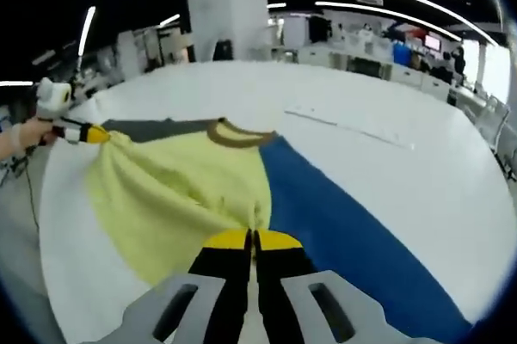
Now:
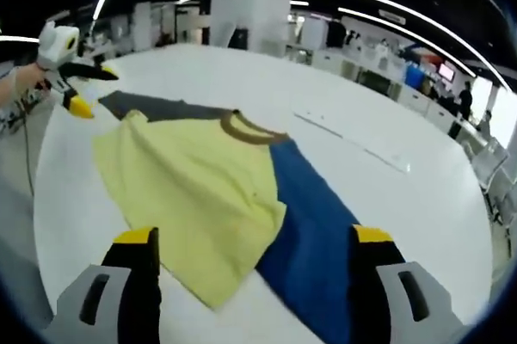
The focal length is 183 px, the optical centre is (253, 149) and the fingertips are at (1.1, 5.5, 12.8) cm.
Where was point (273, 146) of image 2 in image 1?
[263, 146]
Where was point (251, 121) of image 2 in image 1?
[237, 126]
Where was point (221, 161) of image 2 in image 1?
[209, 171]
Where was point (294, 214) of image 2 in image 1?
[290, 212]
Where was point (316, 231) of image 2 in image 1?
[314, 227]
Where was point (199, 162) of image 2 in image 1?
[188, 175]
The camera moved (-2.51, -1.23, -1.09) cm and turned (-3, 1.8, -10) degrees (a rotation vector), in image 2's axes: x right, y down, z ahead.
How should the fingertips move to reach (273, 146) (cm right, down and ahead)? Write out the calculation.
Same point in image 1: (263, 146)
Lens distortion: small
Corrected for the turn = (263, 146) rotated by (3, -1.8, 10) degrees = (258, 138)
Shift in x = 258 - 273 = -15 px
Pixels from centre = 258 - 253 = 5 px
Depth = (focal length * move right - pixels from centre * move ahead) / shift = (183 * (-2.51) - 5 * (-1.09)) / (-15) = (-459.33 - (-5.45)) / (-15) = -453.88 / (-15) = 30.3 cm
Right of the camera ~ 3.5 cm
Down from the camera ~ -0.5 cm
Offset = (right, down, depth) - fingertips = (3.5, -0.5, 30.3) - (1.1, 5.5, 12.8) = (2.4, -6.0, 17.5) cm
Would the fingertips close on that exact spot? no
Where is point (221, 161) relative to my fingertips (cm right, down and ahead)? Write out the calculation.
Same point in image 1: (209, 171)
Lens distortion: small
Corrected for the turn = (209, 171) rotated by (3, -1.8, 10) degrees = (201, 153)
Shift in x = 201 - 221 = -20 px
Pixels from centre = 201 - 253 = -52 px
Depth = (focal length * move right - pixels from centre * move ahead) / shift = (183 * (-2.51) - (-52) * (-1.09)) / (-20) = (-459.33 - 56.68) / (-20) = -516.01 / (-20) = 25.8 cm
Right of the camera = (x - centre x) * depth / focal length = (221 - 253) * 25.8 / 183 = -4.5 cm
Down from the camera = (y - centre y) * depth / focal length = (161 - 149) * 25.8 / 183 = 1.7 cm
Offset = (right, down, depth) - fingertips = (-4.5, 1.7, 25.8) - (1.1, 5.5, 12.8) = (-5.6, -3.8, 13.0) cm
Would the fingertips close on that exact spot? no
